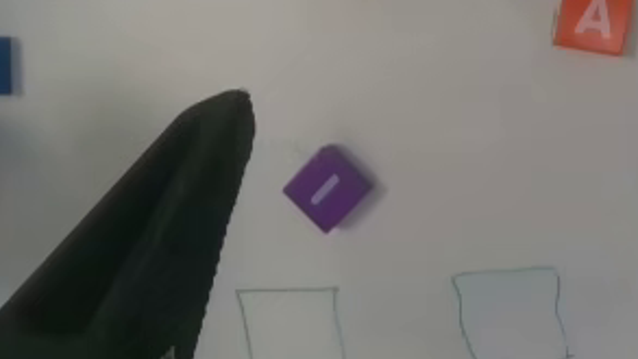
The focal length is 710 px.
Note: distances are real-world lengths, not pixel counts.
[INFO] range the point at (560, 353) to the point at (475, 246): 0.066 m
[INFO] more distant of the point at (630, 281) / the point at (321, 323): the point at (321, 323)
[INFO] distance camera to the point at (560, 353): 0.327 m
[INFO] farther of the point at (81, 75) and the point at (475, 246): the point at (81, 75)
[INFO] the point at (384, 294) depth estimate: 0.350 m
[INFO] measured distance the point at (384, 294) to the point at (332, 105): 0.096 m
[INFO] lens-to-point at (332, 105) distance: 0.344 m
